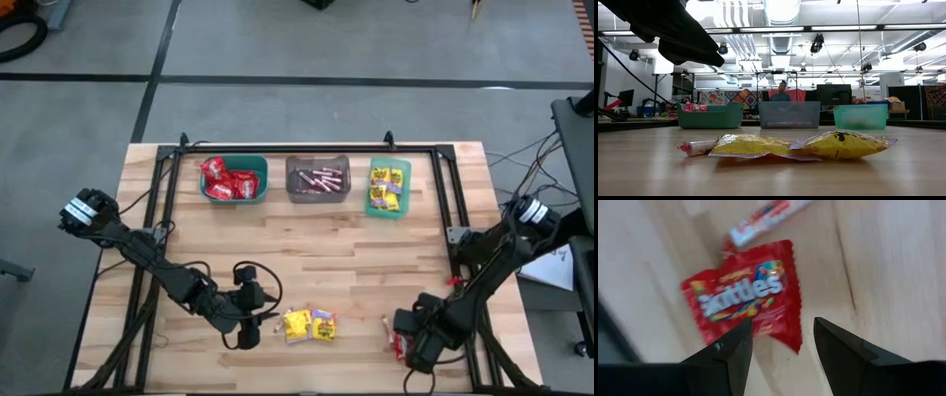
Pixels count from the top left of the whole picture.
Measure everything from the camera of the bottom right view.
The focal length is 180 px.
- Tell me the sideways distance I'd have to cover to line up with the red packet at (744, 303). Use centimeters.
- Left: 2.7 cm
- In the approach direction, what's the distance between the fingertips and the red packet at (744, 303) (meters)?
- 0.010 m
